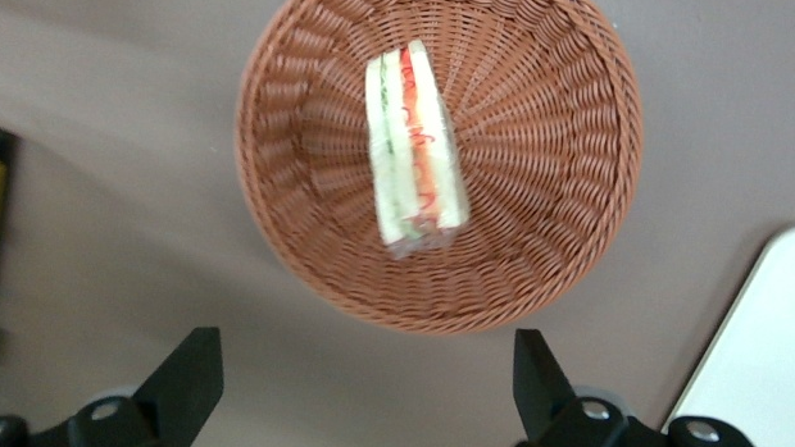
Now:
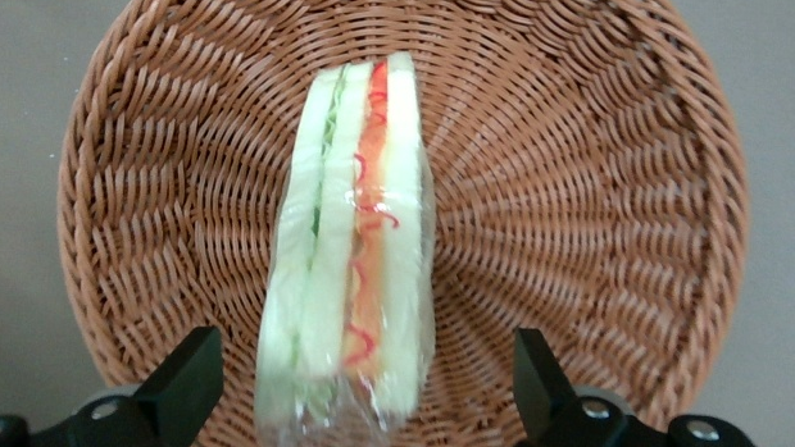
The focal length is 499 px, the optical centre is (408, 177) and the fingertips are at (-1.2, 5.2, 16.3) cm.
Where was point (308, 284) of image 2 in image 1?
[394, 177]
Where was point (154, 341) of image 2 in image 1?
[307, 242]
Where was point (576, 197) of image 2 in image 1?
[542, 104]
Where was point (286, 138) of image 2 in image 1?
[356, 106]
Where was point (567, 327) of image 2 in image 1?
[554, 187]
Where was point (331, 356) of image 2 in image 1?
[415, 207]
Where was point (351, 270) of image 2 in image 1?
[415, 167]
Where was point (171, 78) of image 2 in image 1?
[282, 85]
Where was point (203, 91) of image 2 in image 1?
[299, 88]
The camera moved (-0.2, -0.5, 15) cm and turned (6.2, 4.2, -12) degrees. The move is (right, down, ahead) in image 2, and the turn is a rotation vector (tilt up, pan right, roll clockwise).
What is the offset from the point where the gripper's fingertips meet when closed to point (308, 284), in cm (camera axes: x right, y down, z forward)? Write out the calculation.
In image 1: (394, 177)
Lens distortion: small
Without the rotation = (394, 177) rotated by (-6.2, -4.2, 12) degrees = (352, 224)
Shift in y = 224 - 284 = -60 px
Pixels from centre = 224 - 177 = 47 px
Depth = (focal length × move down - pixels from centre × move ahead) / shift = (499 × (-0.5) - 47 × 15) / (-60) = (-249.5 - 705) / (-60) = -954.5 / (-60) = 15.9 cm
Right of the camera = (x - centre x) × depth / focal length = (308 - 408) × 15.9 / 499 = -3.2 cm
Down from the camera = (y - centre y) × depth / focal length = (284 - 177) × 15.9 / 499 = 3.4 cm
Offset = (right, down, depth) - fingertips = (-3.2, 3.4, 15.9) - (-1.2, 5.2, 16.3) = (-2.0, -1.8, -0.4) cm
Would closing now pinch that exact spot? no
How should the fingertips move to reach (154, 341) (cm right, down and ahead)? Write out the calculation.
In image 1: (307, 242)
Lens distortion: small
Without the rotation = (307, 242) rotated by (-6.2, -4.2, 12) degrees = (249, 272)
Shift in x = 249 - 154 = 95 px
Pixels from centre = 249 - 408 = -159 px
Depth = (focal length × move right - pixels from centre × move ahead) / shift = (499 × (-0.2) - (-159) × 15) / 95 = (-99.8 - (-2385)) / 95 = 2285.2 / 95 = 24.1 cm
Right of the camera = (x - centre x) × depth / focal length = (154 - 408) × 24.1 / 499 = -12.3 cm
Down from the camera = (y - centre y) × depth / focal length = (341 - 177) × 24.1 / 499 = 7.9 cm
Offset = (right, down, depth) - fingertips = (-12.3, 7.9, 24.1) - (-1.2, 5.2, 16.3) = (-11.1, 2.7, 7.8) cm
Would closing now pinch that exact spot? no
